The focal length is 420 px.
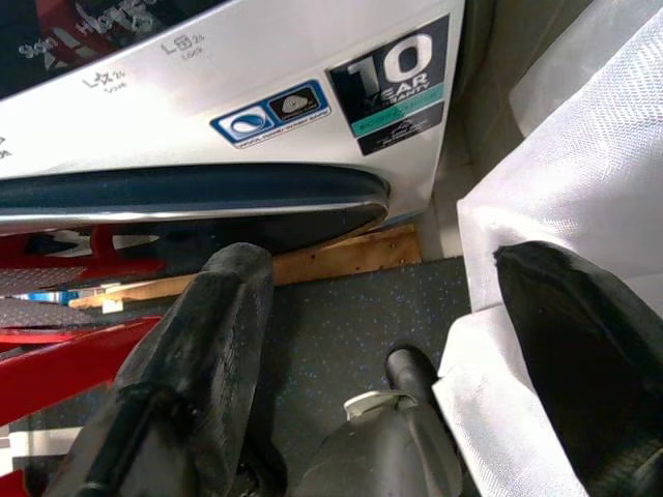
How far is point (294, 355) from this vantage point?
2.245 ft

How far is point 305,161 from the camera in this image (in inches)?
9.34

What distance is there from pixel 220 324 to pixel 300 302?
2.061 ft

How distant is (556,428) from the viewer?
0.08 metres

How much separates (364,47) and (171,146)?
0.09 meters

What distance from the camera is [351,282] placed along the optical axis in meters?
0.67

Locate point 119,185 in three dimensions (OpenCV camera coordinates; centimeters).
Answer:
(-10.1, -2.8, 19.9)

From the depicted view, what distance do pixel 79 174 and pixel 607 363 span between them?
0.692 ft

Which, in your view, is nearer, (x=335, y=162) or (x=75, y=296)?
(x=335, y=162)

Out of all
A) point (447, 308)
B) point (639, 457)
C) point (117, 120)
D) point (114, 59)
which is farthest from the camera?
point (447, 308)

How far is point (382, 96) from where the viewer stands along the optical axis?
7.69 inches

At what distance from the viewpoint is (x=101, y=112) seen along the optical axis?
148 millimetres

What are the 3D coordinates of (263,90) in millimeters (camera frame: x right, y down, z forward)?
(-26, -60, 162)

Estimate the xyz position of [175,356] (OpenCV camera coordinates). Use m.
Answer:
(-0.023, 0.016, 0.060)

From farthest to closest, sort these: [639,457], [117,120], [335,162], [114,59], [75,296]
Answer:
[75,296]
[335,162]
[117,120]
[114,59]
[639,457]

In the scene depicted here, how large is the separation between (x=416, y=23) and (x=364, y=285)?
534 millimetres

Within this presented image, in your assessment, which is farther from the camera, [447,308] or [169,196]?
[447,308]

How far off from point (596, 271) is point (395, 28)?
117mm

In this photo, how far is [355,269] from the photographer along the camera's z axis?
0.73 m

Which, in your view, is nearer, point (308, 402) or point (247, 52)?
point (247, 52)

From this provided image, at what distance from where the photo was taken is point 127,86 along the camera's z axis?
13.9 centimetres

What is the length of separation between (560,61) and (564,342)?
0.843ft

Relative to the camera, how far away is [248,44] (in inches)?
5.36
